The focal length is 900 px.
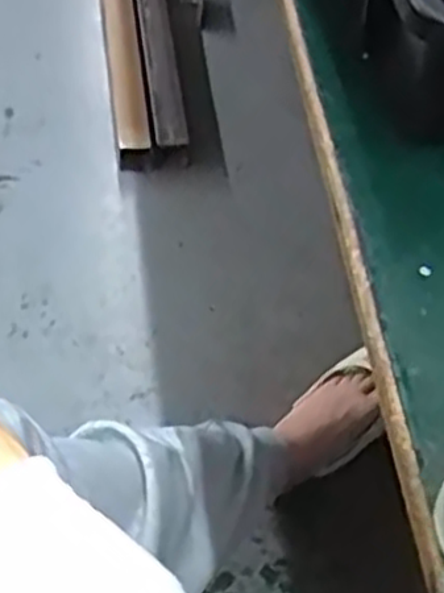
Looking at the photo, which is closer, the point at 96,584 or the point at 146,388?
the point at 96,584

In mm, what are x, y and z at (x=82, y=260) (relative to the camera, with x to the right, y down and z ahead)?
(-202, -51, 1318)

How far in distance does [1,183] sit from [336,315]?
558mm

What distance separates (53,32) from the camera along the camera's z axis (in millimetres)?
1653

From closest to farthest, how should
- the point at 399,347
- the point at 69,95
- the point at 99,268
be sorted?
the point at 399,347 → the point at 99,268 → the point at 69,95

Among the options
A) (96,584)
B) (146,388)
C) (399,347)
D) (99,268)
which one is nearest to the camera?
(96,584)

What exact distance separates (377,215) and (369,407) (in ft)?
2.18

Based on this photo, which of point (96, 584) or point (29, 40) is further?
point (29, 40)

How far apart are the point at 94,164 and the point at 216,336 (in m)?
0.35

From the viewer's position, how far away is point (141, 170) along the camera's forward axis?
1.40 m

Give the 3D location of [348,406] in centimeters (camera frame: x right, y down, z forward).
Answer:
(15.1, 13.2, 107.7)

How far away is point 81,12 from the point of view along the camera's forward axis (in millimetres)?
1671

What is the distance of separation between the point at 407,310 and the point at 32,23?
1452mm

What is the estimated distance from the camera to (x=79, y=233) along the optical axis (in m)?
1.35

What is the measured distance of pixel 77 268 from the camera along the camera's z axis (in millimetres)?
1305

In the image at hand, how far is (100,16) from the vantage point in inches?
64.68

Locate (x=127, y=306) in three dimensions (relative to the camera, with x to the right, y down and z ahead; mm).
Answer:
(-133, 15, 1268)

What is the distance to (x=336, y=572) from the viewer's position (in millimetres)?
1014

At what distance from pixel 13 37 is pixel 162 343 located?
718mm

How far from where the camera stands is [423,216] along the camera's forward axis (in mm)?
422

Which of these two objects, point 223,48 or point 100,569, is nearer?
point 100,569

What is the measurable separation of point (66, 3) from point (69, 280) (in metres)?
0.65

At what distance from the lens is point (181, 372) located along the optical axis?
1.27 m
